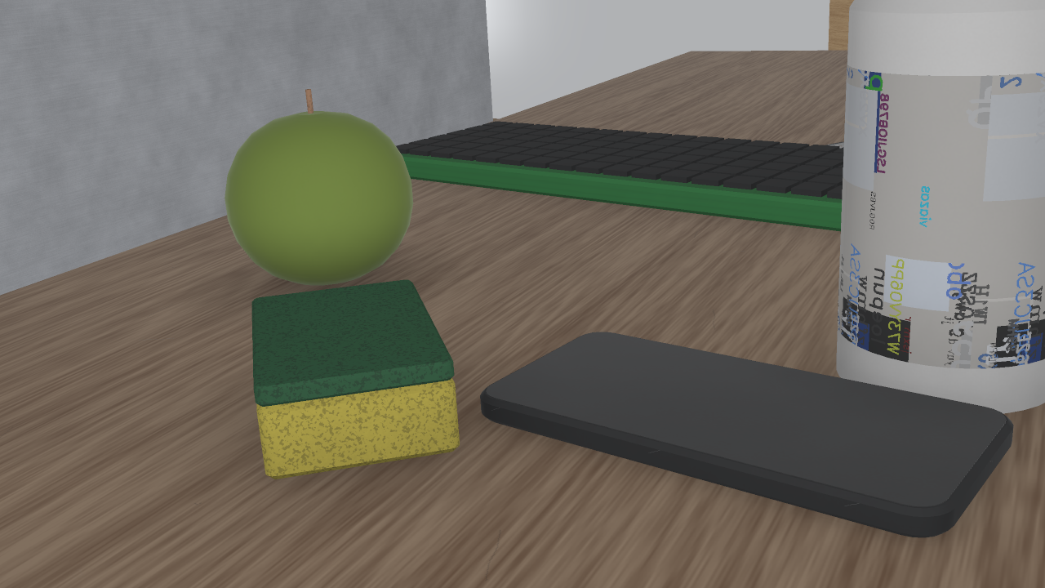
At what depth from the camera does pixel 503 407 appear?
33.4cm

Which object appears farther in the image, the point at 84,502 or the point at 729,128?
the point at 729,128

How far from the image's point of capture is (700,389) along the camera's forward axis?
33.5 cm

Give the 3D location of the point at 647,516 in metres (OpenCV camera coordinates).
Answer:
(0.032, 0.057, 0.280)

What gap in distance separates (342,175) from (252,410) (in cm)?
12.6

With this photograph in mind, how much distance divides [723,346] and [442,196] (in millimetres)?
294

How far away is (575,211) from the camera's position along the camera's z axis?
1.949 ft

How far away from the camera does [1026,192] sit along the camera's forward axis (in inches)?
12.02

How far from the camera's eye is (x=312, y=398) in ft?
1.00

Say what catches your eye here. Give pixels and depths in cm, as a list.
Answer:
- sponge (350, 379): 30.6 cm

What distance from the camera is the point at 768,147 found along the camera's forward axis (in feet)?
2.14

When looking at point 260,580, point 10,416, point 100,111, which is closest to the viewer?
point 260,580

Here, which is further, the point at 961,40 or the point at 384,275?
the point at 384,275

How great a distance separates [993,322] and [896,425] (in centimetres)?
4.5

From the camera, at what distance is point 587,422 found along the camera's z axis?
0.32 metres

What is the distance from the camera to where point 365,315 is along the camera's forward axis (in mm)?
355

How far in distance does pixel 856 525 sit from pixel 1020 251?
100 mm

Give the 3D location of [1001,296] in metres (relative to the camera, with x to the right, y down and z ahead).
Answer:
(0.138, 0.001, 0.314)
